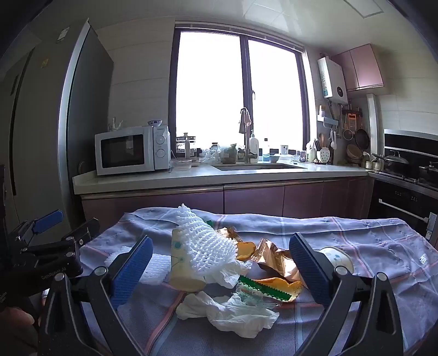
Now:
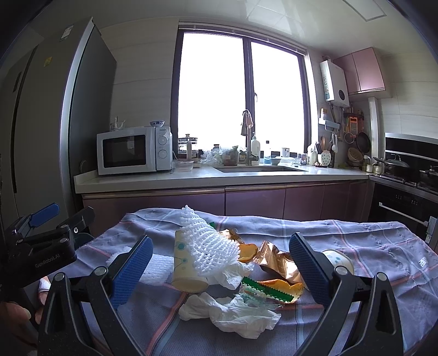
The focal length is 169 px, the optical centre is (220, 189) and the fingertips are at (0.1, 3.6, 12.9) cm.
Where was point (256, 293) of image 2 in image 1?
[253, 291]
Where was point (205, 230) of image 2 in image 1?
[202, 229]
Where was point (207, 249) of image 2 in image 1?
[203, 248]
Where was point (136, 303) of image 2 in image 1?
[133, 303]
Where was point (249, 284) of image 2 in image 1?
[246, 283]
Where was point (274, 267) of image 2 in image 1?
[272, 265]
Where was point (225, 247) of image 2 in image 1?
[222, 245]
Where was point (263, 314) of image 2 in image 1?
[261, 313]
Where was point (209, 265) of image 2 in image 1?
[205, 264]
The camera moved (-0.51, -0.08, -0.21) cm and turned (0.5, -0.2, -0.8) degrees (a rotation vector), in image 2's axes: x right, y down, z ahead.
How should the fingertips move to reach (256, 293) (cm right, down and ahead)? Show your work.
Same point in image 1: (253, 291)
Lens distortion: too large to triangulate
Estimated depth ≈ 16.1 cm
Right of the camera ≈ 4.1 cm
Down from the camera ≈ 11.7 cm
From the fingertips = (right, down, depth) - fingertips = (4.1, 11.7, 16.1) - (0.1, 3.6, 12.9) = (4.0, 8.1, 3.2) cm
Between the fingers? no
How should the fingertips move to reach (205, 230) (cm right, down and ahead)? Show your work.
Same point in image 1: (202, 229)
Lens distortion: small
With the camera's turn undone = (202, 229) rotated by (-0.5, 0.2, 0.8) degrees = (202, 230)
Disparity in x = 202 - 205 = -3 px, too small to triangulate
Estimated depth ≈ 24.7 cm
Right of the camera ≈ -2.2 cm
Down from the camera ≈ 6.2 cm
From the fingertips = (right, down, depth) - fingertips = (-2.2, 6.2, 24.7) - (0.1, 3.6, 12.9) = (-2.3, 2.6, 11.8) cm
Between the fingers? no
